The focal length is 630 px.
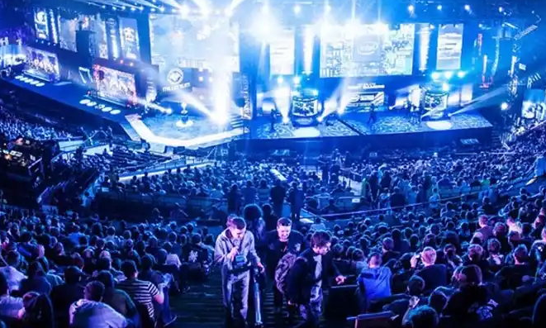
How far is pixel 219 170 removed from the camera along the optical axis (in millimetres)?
20575

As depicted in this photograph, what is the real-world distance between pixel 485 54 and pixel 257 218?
2467 centimetres

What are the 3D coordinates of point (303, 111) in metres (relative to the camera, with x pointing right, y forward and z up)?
(1.37, 28.76, 2.35)

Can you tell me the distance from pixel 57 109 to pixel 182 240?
71.5 feet

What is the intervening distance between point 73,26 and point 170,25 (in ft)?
21.6

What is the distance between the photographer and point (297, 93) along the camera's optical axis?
28.9 meters

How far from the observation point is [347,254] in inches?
366

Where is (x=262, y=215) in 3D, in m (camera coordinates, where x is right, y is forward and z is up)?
(-0.17, 9.84, -0.79)

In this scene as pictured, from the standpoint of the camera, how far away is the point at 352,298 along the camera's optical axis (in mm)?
7745

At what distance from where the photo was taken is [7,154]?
1822 centimetres

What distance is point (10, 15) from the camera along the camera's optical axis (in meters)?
37.2

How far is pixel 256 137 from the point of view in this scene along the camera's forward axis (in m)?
26.6

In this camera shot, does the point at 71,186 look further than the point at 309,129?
No

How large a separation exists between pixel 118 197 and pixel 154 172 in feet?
14.8

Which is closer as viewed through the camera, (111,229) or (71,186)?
(111,229)

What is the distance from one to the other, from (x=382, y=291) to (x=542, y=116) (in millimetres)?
22632

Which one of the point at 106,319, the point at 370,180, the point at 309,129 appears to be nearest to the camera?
the point at 106,319

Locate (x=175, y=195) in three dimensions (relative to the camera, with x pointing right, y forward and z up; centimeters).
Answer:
(-251, 1621, -81)

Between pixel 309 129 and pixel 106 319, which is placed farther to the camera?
pixel 309 129

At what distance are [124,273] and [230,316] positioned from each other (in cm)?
142

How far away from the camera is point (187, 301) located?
29.4 feet

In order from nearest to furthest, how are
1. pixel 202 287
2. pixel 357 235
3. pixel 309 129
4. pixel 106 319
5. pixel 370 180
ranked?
pixel 106 319
pixel 202 287
pixel 357 235
pixel 370 180
pixel 309 129

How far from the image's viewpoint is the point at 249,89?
94.0 ft
